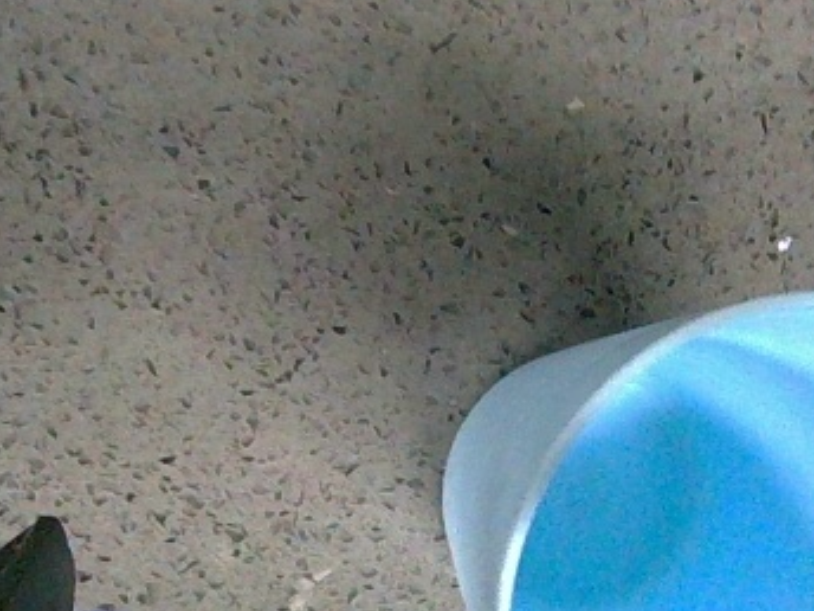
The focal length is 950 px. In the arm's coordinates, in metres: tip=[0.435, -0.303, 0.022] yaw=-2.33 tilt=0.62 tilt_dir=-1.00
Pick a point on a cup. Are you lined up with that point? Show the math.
Cup: pixel (654, 486)
Going straight down, the gripper lands at: (323, 499)
Offset right in the picture ≈ 0.064 m
Offset up in the picture ≈ 0.003 m
Picture right, in the arm's axes = (cos(yaw), sin(yaw)) = (cos(-2.33), sin(-2.33)) = (-0.688, -0.725)
Picture up, in the arm's axes = (-sin(yaw), cos(yaw)) = (0.725, -0.688)
Move = offset right × picture right + offset up × picture up = 0.064 × (-0.688, -0.725) + 0.003 × (0.725, -0.688) = (-0.042, -0.048) m
Goal = tip + move = (0.435, -0.303) + (-0.042, -0.048) = (0.393, -0.351) m
Length of the move = √((-0.042)² + (-0.048)²) = 0.064 m
Lined up (within 0.02 m)? 0.064 ≥ 0.02, so no
